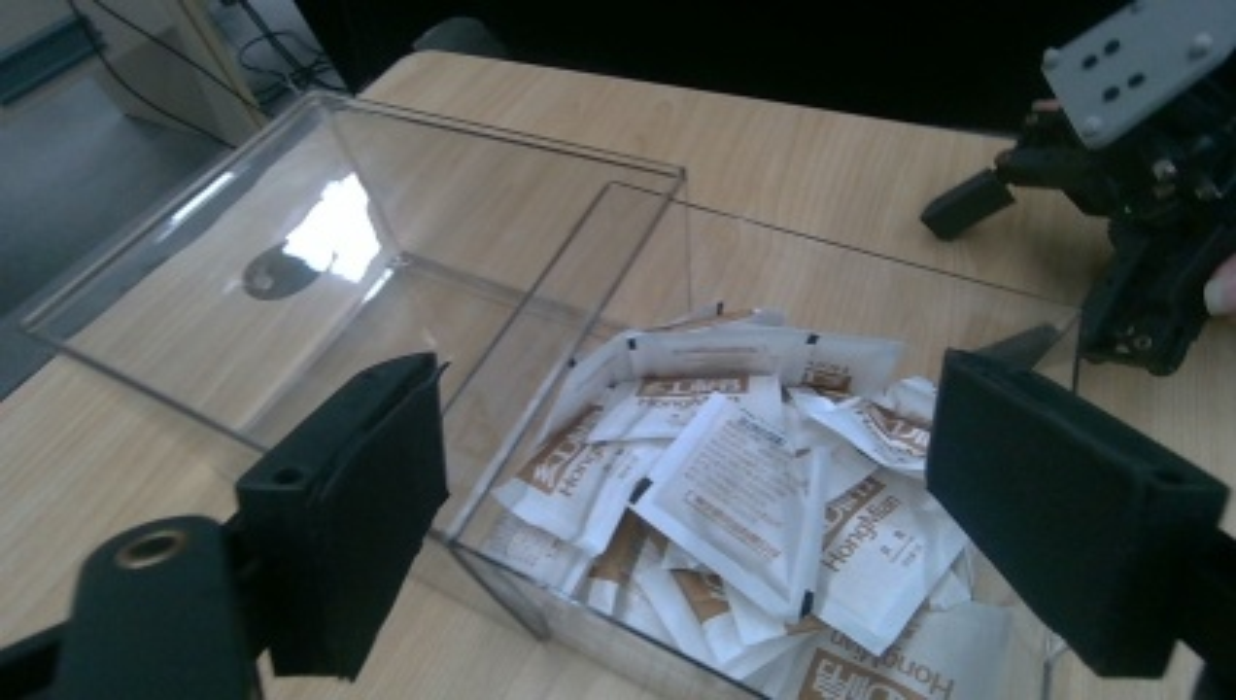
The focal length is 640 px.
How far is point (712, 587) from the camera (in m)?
0.199
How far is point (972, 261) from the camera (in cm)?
33.4
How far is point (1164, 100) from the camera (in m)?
0.209
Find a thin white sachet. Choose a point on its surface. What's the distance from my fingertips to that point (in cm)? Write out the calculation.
Where the fingertips would meet: at (672, 392), depth ≈ 11.4 cm
Thin white sachet: at (733, 503), depth ≈ 19.3 cm
Ahead = object depth − fingertip depth = 19.3 − 11.4 = 7.9 cm
Right of the fingertips ≈ 2.5 cm
Down from the fingertips ≈ 3.9 cm
Total distance = √(ahead² + right² + down²) = √(7.9² + 2.5² + 3.9²) = 9.2 cm
